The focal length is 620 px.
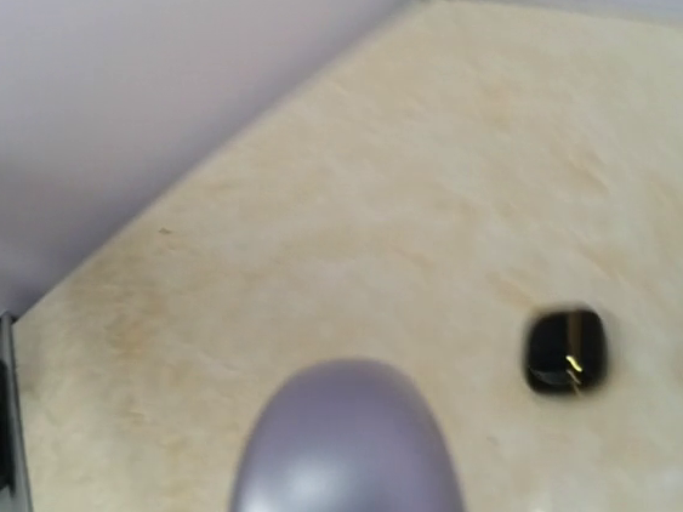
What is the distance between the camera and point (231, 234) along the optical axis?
59.9cm

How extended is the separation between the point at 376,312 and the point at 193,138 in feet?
1.536

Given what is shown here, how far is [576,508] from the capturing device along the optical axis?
0.267m

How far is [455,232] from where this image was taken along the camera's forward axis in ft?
1.462

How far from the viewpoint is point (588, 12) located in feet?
1.930

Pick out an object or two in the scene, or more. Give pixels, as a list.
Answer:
- charging case (349, 466)

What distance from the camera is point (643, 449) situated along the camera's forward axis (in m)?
0.270

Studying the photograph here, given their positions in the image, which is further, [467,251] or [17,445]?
[17,445]

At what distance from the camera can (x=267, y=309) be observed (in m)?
0.486

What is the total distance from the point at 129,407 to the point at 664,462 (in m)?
0.394

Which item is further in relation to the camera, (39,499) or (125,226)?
(125,226)

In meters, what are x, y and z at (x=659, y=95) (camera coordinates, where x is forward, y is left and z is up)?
(0.446, -0.250, 0.127)

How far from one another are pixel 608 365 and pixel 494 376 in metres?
0.064

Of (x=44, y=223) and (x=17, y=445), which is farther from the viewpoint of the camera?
(x=44, y=223)

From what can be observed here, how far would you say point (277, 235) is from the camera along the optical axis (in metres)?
0.557

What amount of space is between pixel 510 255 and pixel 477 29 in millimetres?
374

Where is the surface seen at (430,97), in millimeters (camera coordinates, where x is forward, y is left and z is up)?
(608, -89, 159)

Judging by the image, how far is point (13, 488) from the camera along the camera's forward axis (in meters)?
0.482
